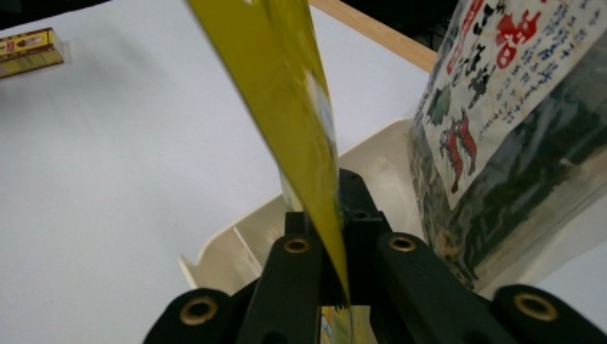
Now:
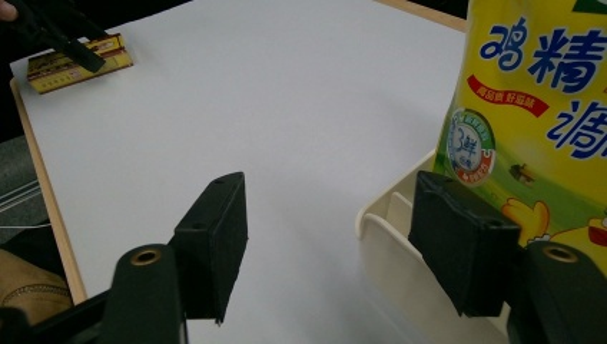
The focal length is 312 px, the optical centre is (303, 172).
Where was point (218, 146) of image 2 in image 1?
[127, 157]
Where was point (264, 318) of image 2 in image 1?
[129, 327]
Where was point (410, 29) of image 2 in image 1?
[341, 42]
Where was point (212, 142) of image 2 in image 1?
[123, 152]
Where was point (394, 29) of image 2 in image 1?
[326, 41]
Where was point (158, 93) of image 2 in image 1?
[82, 96]
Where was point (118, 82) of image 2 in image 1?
[45, 80]
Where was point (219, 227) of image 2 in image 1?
on the gripper
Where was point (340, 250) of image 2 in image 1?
hidden
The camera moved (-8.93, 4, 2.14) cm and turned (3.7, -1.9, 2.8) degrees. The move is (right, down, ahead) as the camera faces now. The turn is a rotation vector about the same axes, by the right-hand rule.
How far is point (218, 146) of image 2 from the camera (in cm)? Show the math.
In image 1: (127, 157)
Lens distortion: small
With the camera's turn undone = (127, 157) rotated by (-3.7, 1.9, -2.8) degrees = (140, 185)
Shift in x = 140 − 218 = -78 px
Pixels from centre = 140 − 303 = -163 px
Depth = (focal length × move right − pixels from centre × move ahead) / shift = (312 × (-8.93) − (-163) × 2.14) / (-78) = (-2786.16 − (-348.82)) / (-78) = -2437.34 / (-78) = 31.2 cm
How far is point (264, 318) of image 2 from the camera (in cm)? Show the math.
In image 1: (129, 327)
Lens distortion: small
With the camera's turn undone = (129, 327) rotated by (-3.7, 1.9, -2.8) degrees = (145, 358)
Shift in x = 145 − 264 = -119 px
Pixels from centre = 145 − 303 = -158 px
Depth = (focal length × move right − pixels from centre × move ahead) / shift = (312 × (-8.93) − (-158) × 2.14) / (-119) = (-2786.16 − (-338.12)) / (-119) = -2448.04 / (-119) = 20.6 cm
